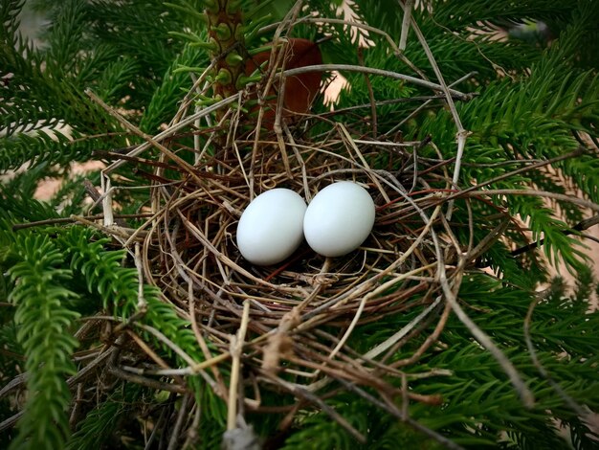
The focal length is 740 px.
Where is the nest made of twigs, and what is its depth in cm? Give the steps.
Position in the image: (304, 285)
Endpoints: (123, 122), (508, 369)
Span in the image = √((508 − 123)² + (369 − 122)²) = 457 px
Physical span ≈ 15.3 cm
Distance = focal length × physical span / span in the image = 740 × 15.3 / 457 = 24.8 cm
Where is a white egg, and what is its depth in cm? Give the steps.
Position in the image: (271, 227)
Endpoints: (250, 261), (293, 191)
Span in the image = √((293 − 250)² + (261 − 191)²) = 82 px
Physical span ≈ 2.8 cm
Distance = focal length × physical span / span in the image = 740 × 2.8 / 82 = 25.3 cm
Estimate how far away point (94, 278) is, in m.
0.216
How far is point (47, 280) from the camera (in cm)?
20.2
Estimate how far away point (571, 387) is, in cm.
19.3
